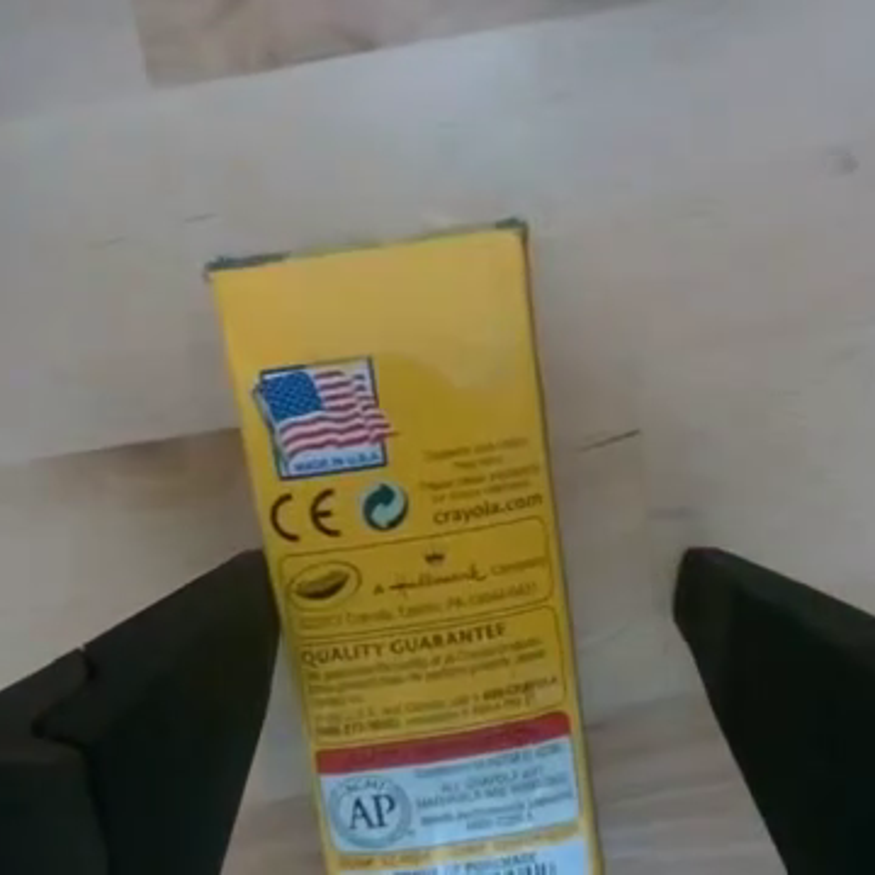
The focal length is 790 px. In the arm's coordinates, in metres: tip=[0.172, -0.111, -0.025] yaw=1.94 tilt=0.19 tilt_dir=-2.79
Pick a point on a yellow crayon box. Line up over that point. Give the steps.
Yellow crayon box: at (414, 572)
Spot straight below the gripper: (495, 581)
Offset right in the picture ≈ -0.010 m
Offset up in the picture ≈ 0.006 m
Picture right, in the arm's axes = (cos(yaw), sin(yaw)) = (cos(1.94), sin(1.94)) = (-0.361, 0.933)
Picture up, in the arm's axes = (-sin(yaw), cos(yaw)) = (-0.933, -0.361)
Move = offset right × picture right + offset up × picture up = -0.010 × (-0.361, 0.933) + 0.006 × (-0.933, -0.361) = (-0.002, -0.011) m
New position = tip + move = (0.172, -0.111) + (-0.002, -0.011) = (0.170, -0.122) m
Length of the move = √((-0.002)² + (-0.011)²) = 0.011 m
Already lined up (within 0.02 m)? 0.011 < 0.02, so yes
